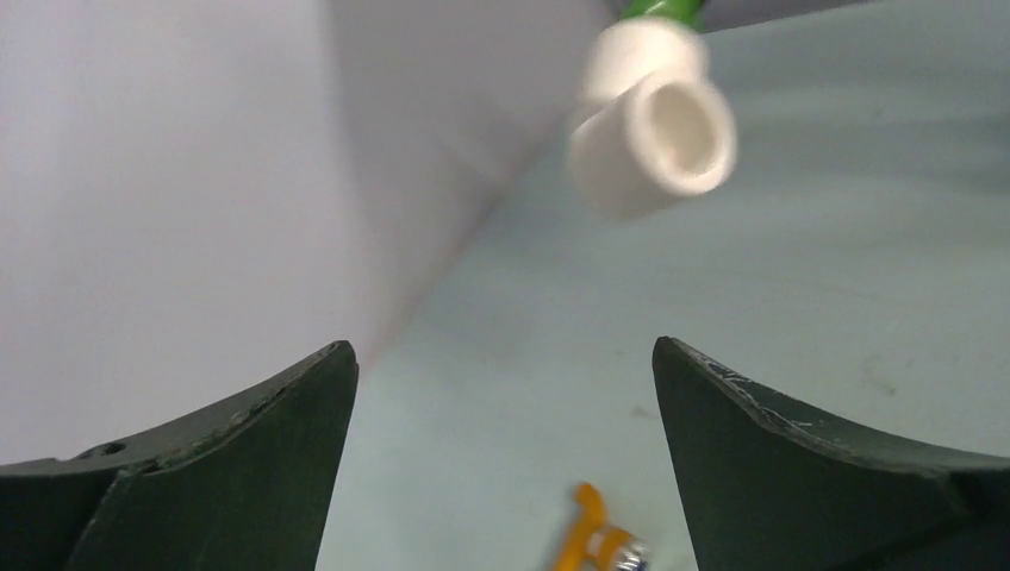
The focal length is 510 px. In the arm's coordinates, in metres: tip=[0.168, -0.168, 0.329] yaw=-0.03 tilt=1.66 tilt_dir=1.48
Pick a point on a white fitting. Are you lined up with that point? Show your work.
White fitting: pixel (654, 125)
Where the gripper would land if lowered vertically: below the image
Gap right in the image ≈ 0.064 m
Gap up in the image ≈ 0.032 m
Image right, in the arm's axes = (cos(yaw), sin(yaw)) = (cos(-0.03), sin(-0.03)) = (1.000, -0.030)
Image up, in the arm's axes = (-sin(yaw), cos(yaw)) = (0.030, 1.000)
Move = gap right × image right + gap up × image up = 0.064 × (1.000, -0.030) + 0.032 × (0.030, 1.000) = (0.065, 0.030) m
New position = tip + move = (0.168, -0.168) + (0.065, 0.030) = (0.233, -0.138) m
Distance to move = √(0.065² + 0.030²) = 0.072 m
Lined up (within 0.02 m)? 0.072 ≥ 0.02, so no
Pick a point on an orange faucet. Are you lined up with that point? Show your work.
Orange faucet: pixel (600, 544)
Where the gripper would land if lowered vertically: below the image
Gap right in the image ≈ -0.114 m
Gap up in the image ≈ 0.048 m
Image right, in the arm's axes = (cos(yaw), sin(yaw)) = (cos(-0.03), sin(-0.03)) = (1.000, -0.030)
Image up, in the arm's axes = (-sin(yaw), cos(yaw)) = (0.030, 1.000)
Move = gap right × image right + gap up × image up = -0.114 × (1.000, -0.030) + 0.048 × (0.030, 1.000) = (-0.113, 0.051) m
New position = tip + move = (0.168, -0.168) + (-0.113, 0.051) = (0.055, -0.117) m
Distance to move = √((-0.113)² + 0.051²) = 0.124 m
Lined up (within 0.02 m)? 0.124 ≥ 0.02, so no
